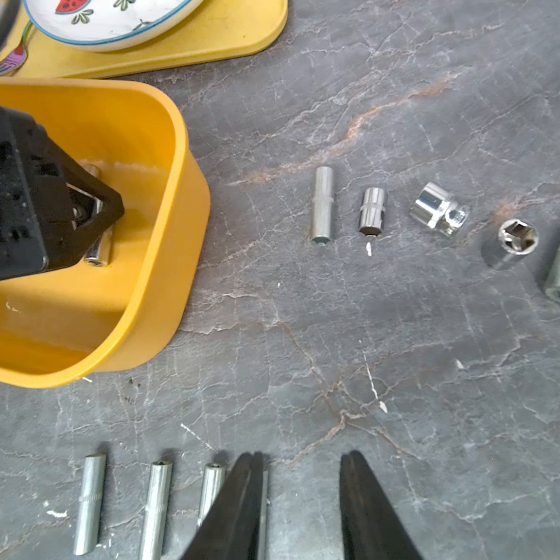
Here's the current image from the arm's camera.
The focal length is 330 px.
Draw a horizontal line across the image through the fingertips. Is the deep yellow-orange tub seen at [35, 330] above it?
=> Yes
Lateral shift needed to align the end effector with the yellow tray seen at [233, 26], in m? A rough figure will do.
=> Left: 0.06 m
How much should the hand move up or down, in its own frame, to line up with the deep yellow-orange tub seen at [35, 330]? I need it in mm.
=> Down: 43 mm
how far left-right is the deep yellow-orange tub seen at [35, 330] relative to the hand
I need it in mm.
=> Left: 188 mm
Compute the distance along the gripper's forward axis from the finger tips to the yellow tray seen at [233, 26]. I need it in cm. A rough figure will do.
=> 27 cm
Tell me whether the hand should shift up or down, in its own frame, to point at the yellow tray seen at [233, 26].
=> Up
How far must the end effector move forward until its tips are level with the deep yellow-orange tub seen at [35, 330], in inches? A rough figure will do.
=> 5 in
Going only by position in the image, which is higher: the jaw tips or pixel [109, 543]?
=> The jaw tips
